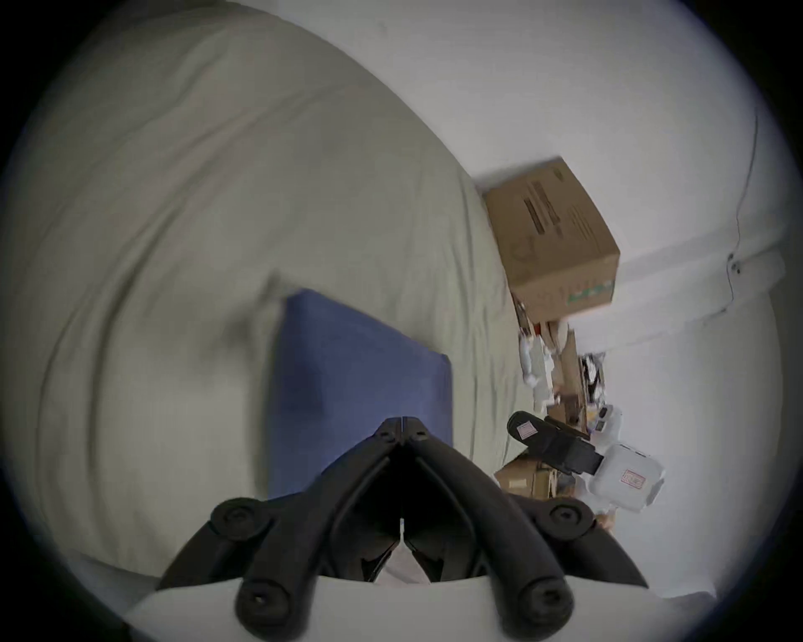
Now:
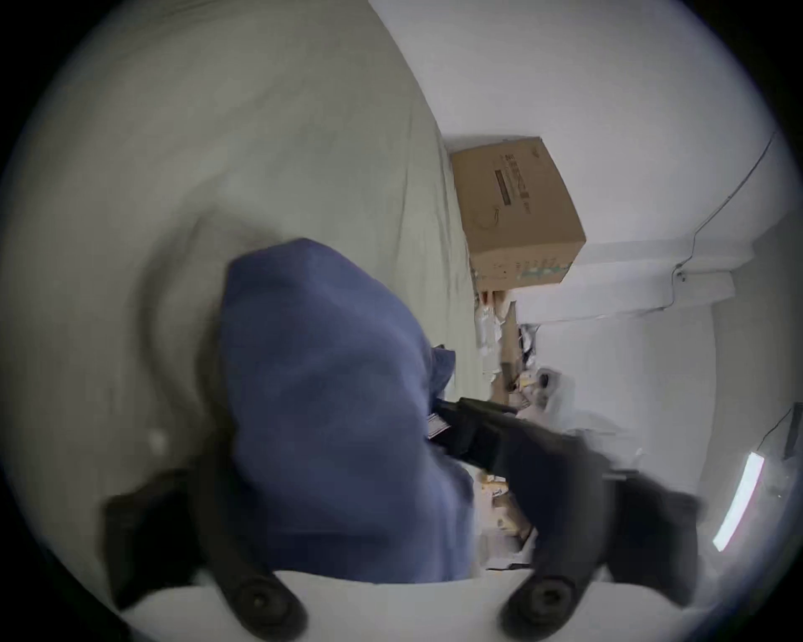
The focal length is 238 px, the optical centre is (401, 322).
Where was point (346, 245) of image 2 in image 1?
[352, 291]
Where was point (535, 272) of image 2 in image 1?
[581, 296]
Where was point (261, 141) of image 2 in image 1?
[295, 241]
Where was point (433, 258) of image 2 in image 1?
[445, 294]
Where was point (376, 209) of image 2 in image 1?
[378, 265]
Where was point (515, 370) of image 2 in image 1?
[578, 403]
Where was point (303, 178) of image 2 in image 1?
[322, 257]
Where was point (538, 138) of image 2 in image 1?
[559, 157]
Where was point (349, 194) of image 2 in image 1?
[355, 260]
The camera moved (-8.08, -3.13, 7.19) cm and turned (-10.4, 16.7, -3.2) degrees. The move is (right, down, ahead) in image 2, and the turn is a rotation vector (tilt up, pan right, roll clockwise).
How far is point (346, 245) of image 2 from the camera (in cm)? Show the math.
In image 1: (352, 291)
Lens distortion: small
Corrected for the turn = (352, 291) rotated by (10.4, -16.7, 3.2) degrees = (272, 233)
Disparity in x = 272 - 346 = -74 px
Pixels from centre = 272 - 401 = -129 px
Depth = (focal length * move right - pixels from centre * move ahead) / disparity = (238 * (-8.08) - (-129) * 7.19) / (-74) = (-1923.04 - (-927.51)) / (-74) = -995.53 / (-74) = 13.5 cm
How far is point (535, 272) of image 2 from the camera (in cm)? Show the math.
In image 1: (581, 296)
Lens distortion: too large to triangulate
Depth: about 102.0 cm
